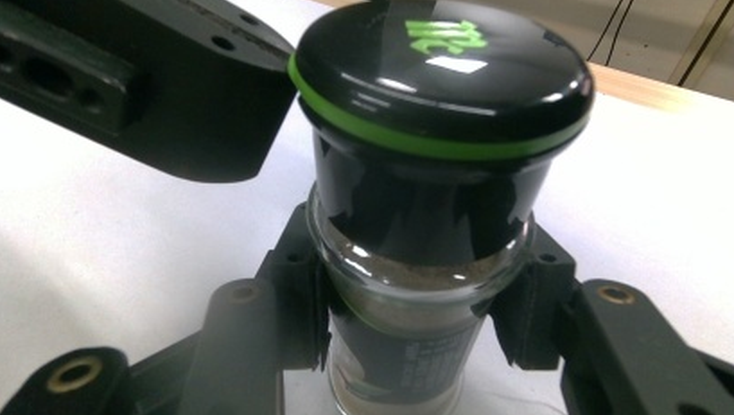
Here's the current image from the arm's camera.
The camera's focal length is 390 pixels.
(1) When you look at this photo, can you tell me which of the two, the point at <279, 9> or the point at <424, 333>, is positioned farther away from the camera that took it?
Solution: the point at <279, 9>
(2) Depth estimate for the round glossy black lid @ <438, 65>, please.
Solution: about 4.5 centimeters
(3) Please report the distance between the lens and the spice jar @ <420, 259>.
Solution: about 5.7 centimeters
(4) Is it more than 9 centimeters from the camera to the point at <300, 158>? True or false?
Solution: true
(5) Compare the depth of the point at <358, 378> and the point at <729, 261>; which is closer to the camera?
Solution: the point at <358, 378>
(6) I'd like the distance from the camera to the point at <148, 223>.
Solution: about 17.5 centimeters
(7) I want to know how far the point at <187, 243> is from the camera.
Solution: about 16.7 centimeters
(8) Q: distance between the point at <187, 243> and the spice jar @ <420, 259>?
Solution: about 13.9 centimeters
